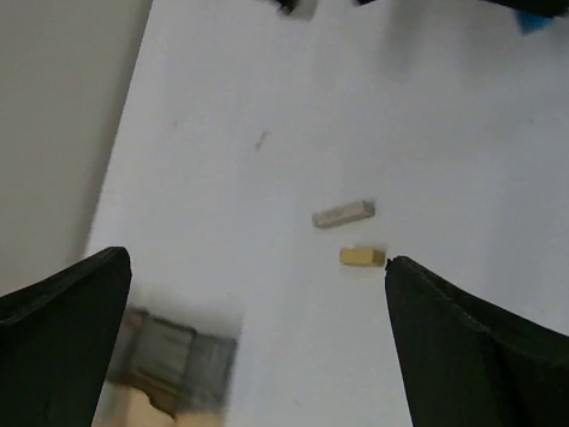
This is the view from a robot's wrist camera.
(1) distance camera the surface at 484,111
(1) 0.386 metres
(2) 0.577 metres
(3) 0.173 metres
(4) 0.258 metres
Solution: 1
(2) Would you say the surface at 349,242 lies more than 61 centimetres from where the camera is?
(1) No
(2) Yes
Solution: 1
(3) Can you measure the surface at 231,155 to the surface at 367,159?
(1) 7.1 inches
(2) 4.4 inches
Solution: 1
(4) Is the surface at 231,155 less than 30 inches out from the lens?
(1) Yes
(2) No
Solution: 1
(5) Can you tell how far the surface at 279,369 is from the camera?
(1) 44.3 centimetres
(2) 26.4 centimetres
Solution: 1
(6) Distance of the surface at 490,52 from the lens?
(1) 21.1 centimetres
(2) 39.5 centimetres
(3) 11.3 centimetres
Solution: 2
